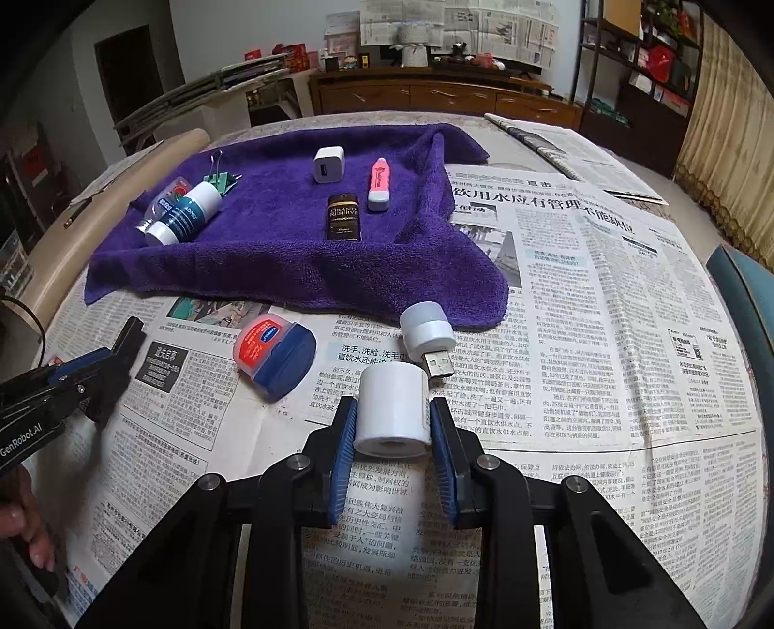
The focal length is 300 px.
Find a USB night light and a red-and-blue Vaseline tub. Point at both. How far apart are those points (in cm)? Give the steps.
USB night light: at (428, 339), depth ≈ 12.8 cm
Red-and-blue Vaseline tub: at (274, 353), depth ≈ 12.7 cm
Offset in the image plane ≈ 6.9 cm
Depth offset = 12.8 - 12.7 = 0.1 cm
Straight-line distance = √(offset in the image plane² + depth offset²) = √(6.9² + 0.1²) = 6.9 cm
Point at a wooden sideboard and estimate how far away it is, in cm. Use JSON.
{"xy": [436, 95], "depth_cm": 145.2}
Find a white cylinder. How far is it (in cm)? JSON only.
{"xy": [393, 411], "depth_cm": 10.2}
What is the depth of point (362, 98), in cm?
152.9
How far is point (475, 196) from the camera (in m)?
0.231
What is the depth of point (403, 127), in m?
0.251
